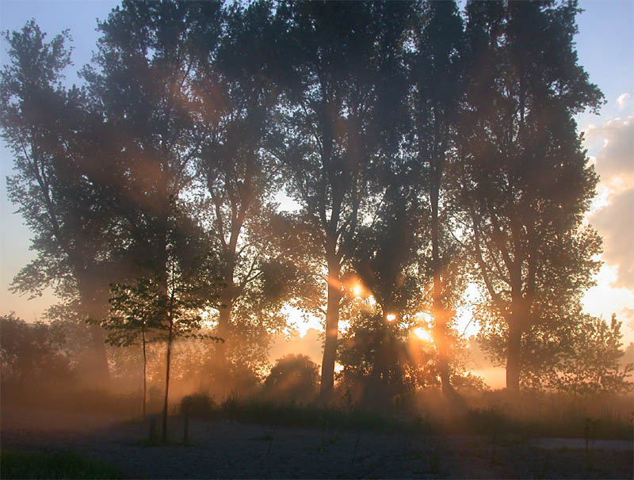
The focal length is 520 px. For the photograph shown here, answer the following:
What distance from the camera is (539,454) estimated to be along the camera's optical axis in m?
13.1

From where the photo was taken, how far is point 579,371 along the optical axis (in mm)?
24969

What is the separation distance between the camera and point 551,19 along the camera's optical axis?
25531 millimetres

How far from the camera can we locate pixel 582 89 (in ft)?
82.2

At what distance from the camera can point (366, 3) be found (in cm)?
2633

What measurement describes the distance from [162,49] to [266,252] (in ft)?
41.2

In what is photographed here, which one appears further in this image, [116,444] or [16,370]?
[16,370]

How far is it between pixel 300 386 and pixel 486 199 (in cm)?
1350

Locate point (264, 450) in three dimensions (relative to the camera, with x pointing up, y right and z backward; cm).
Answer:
(-561, -141, -1388)

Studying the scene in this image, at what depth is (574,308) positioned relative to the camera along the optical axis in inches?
1011

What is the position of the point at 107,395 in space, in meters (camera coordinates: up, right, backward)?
(-6.89, -9.28, -23.03)

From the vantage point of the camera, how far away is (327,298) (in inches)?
1040

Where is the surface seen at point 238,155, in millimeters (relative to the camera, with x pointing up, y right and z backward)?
(4473, -4179, -27578)

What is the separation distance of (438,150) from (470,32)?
623 centimetres

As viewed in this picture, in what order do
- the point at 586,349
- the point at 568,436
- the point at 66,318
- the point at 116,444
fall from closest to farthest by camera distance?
the point at 116,444 < the point at 568,436 < the point at 586,349 < the point at 66,318

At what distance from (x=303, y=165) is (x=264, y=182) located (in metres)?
2.99

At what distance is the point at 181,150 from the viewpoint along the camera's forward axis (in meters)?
28.3

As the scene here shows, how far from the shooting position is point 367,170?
86.2 ft

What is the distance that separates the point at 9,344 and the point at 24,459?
16.5 metres

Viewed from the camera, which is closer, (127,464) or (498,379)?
(127,464)

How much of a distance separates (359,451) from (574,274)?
16.2 m

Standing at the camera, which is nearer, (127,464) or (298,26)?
(127,464)

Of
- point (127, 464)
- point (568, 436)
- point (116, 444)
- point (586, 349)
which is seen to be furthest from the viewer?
point (586, 349)
